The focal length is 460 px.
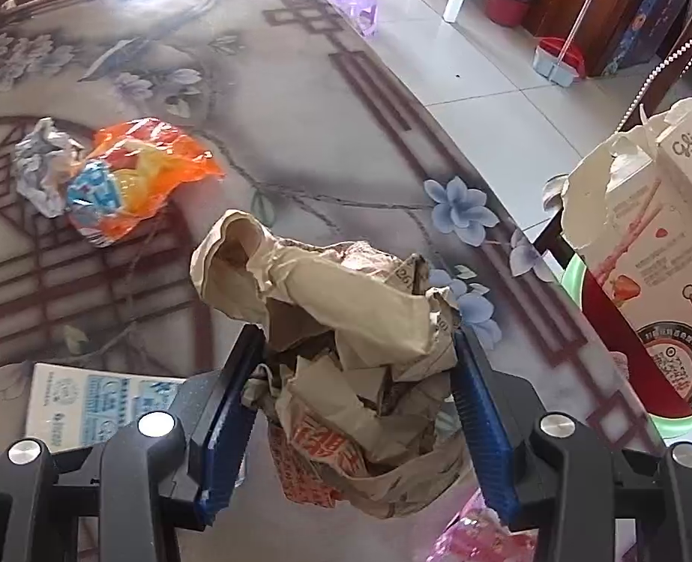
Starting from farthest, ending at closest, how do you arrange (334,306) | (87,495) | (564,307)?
(564,307)
(334,306)
(87,495)

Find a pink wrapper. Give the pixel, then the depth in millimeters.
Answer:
(478,545), 206 millimeters

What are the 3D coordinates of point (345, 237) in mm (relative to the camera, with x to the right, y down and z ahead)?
(-1, -29, 312)

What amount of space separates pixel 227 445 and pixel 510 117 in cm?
177.7

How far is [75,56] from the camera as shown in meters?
0.365

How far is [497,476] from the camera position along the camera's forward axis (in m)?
0.074

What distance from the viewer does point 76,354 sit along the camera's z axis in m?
0.240

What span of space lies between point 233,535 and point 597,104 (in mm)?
2216

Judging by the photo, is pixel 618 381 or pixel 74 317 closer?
pixel 74 317

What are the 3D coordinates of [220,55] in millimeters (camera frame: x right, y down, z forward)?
(-123, -212, 391)

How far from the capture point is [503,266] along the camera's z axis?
32.1 cm

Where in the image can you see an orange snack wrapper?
(133, 185)

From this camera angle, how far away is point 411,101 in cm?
39.8

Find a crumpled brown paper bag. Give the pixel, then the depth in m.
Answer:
[351,320], 0.094 m

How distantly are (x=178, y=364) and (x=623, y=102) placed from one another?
2.378m

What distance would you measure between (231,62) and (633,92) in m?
2.394

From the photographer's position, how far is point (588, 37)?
5.777ft

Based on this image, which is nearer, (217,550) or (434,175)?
(217,550)

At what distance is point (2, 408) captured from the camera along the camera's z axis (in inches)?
8.36

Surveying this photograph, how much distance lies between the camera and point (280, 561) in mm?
208
